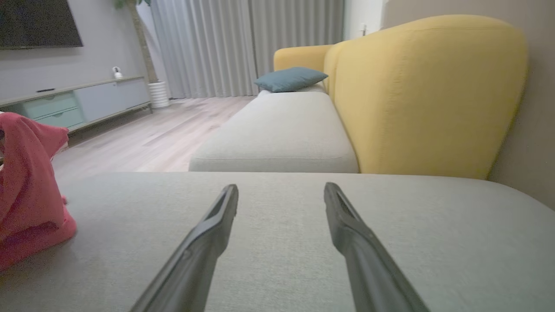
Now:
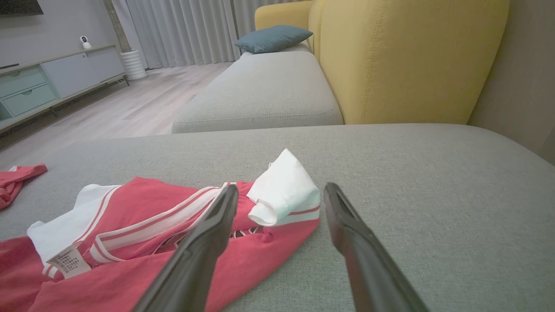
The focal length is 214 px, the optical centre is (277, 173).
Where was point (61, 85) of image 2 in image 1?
[90, 109]
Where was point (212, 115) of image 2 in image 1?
[229, 153]
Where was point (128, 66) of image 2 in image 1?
[153, 95]
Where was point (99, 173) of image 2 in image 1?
[117, 212]
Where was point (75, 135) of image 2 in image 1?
[96, 158]
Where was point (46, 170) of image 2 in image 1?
[65, 202]
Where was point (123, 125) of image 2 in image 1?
[142, 151]
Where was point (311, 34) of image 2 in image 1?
[326, 76]
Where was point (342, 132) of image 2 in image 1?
[356, 181]
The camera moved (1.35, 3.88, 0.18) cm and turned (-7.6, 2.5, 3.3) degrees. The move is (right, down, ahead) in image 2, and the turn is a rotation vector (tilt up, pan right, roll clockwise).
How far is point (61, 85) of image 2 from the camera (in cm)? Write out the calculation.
In image 1: (90, 109)
Lens distortion: too large to triangulate
Estimated depth ≈ 192.7 cm
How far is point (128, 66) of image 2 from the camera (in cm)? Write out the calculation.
In image 1: (153, 95)
Lens distortion: small
Without the rotation = (153, 95) rotated by (7.6, -2.5, -3.3) degrees = (127, 67)
Parallax in x = 127 - 128 = -1 px, too small to triangulate
Estimated depth ≈ 286.8 cm
